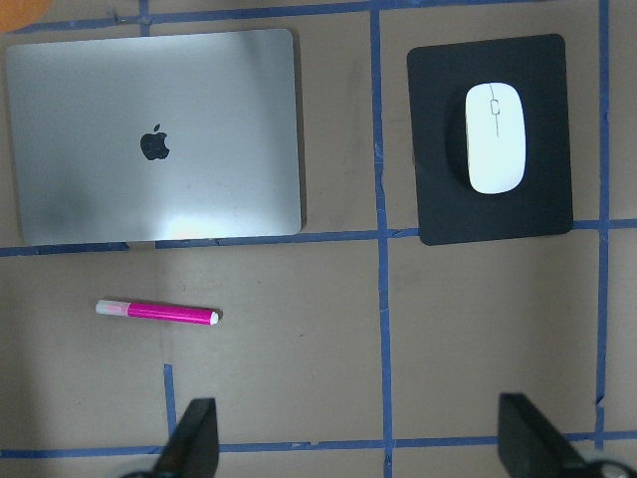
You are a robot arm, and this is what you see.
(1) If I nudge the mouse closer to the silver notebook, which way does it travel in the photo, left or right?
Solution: left
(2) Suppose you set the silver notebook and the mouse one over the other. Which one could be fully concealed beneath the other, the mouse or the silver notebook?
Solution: the mouse
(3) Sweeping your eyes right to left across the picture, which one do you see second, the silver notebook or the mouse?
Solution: the silver notebook
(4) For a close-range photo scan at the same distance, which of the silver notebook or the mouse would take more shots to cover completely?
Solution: the silver notebook
